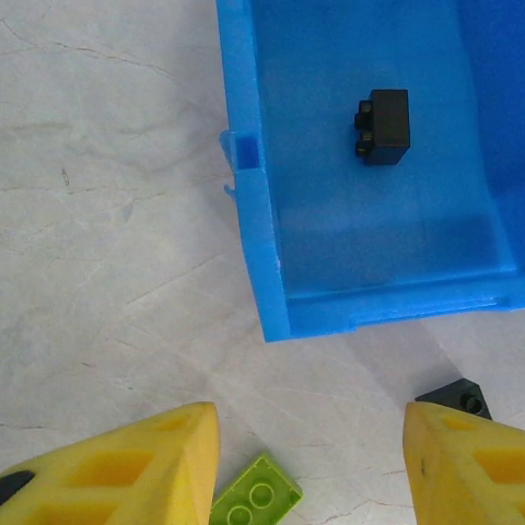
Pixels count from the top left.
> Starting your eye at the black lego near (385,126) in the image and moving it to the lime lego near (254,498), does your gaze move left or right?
Left.
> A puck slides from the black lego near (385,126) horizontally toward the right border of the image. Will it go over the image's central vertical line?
No.
